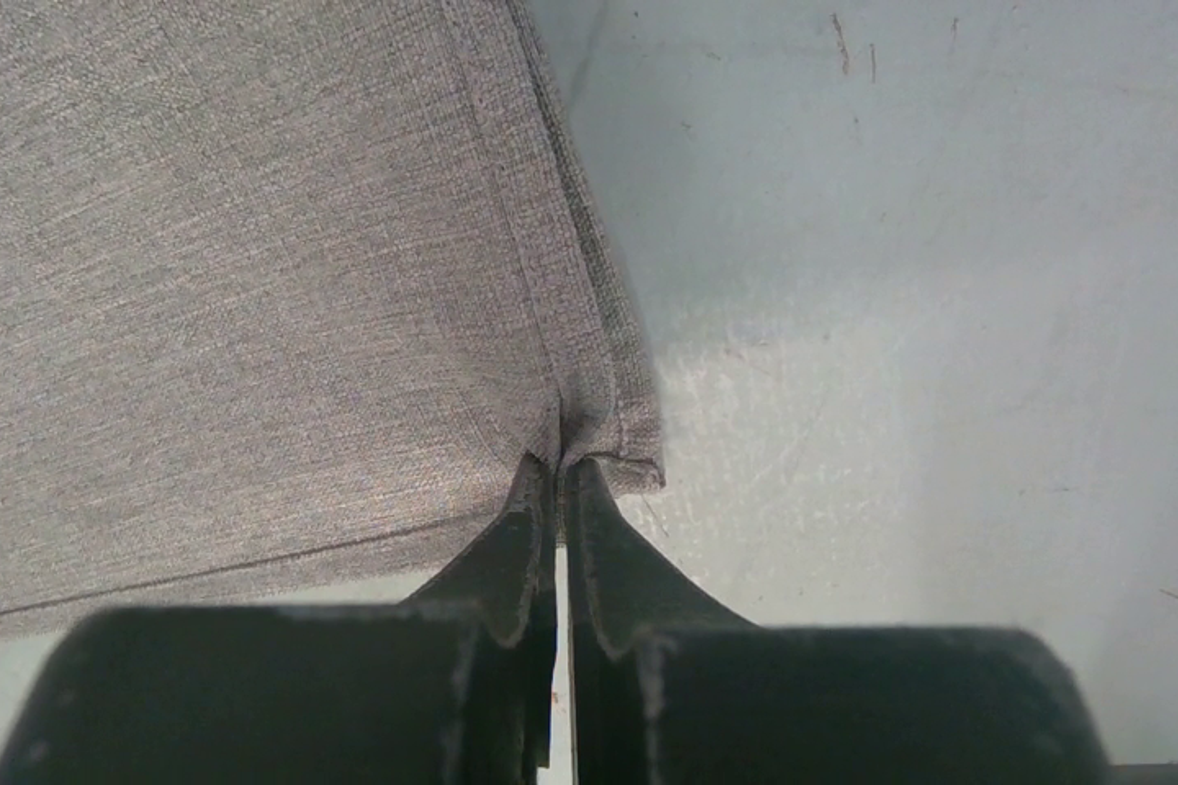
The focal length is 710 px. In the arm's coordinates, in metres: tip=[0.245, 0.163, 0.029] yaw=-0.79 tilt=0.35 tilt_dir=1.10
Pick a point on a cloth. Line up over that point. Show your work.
Cloth: at (254, 309)
Going straight down, the gripper lands at: (570, 432)
Error right in the image ≈ -0.069 m
Error up in the image ≈ 0.027 m
Image right, in the arm's axes = (cos(yaw), sin(yaw)) = (cos(-0.79), sin(-0.79)) = (0.704, -0.710)
Image up, in the arm's axes = (-sin(yaw), cos(yaw)) = (0.710, 0.704)
Move = error right × image right + error up × image up = -0.069 × (0.704, -0.710) + 0.027 × (0.710, 0.704) = (-0.029, 0.068) m
Goal = tip + move = (0.245, 0.163) + (-0.029, 0.068) = (0.216, 0.231) m
Length of the move = √((-0.029)² + 0.068²) = 0.074 m
Already lined up (within 0.02 m)? 0.074 ≥ 0.02, so no
